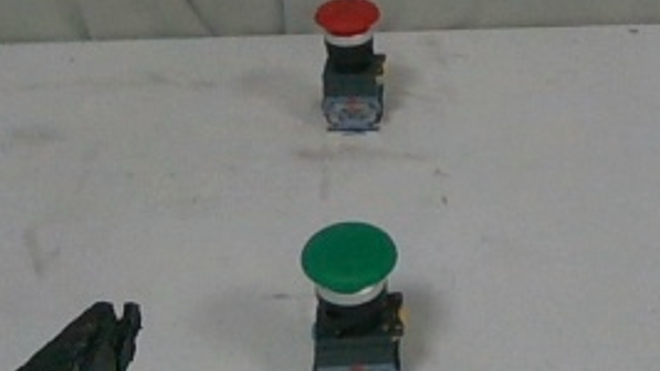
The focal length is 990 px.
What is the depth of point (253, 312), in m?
0.470
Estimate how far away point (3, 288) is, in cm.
48.9
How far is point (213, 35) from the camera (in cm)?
70.7
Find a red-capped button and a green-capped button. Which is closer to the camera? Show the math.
Red-capped button: at (347, 18), depth ≈ 56.9 cm
Green-capped button: at (347, 258), depth ≈ 38.9 cm
Compare the depths: 38.9 < 56.9
Closer: green-capped button
